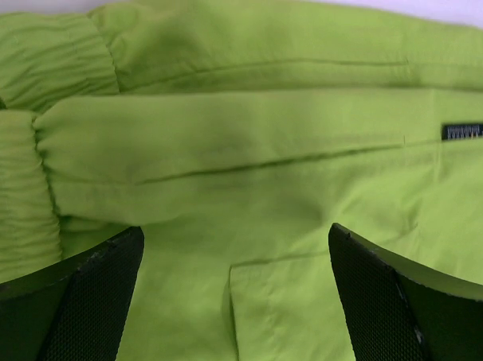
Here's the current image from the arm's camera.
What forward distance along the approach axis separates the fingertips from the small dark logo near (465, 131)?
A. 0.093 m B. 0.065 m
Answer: A
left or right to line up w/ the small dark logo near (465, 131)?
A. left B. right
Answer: B
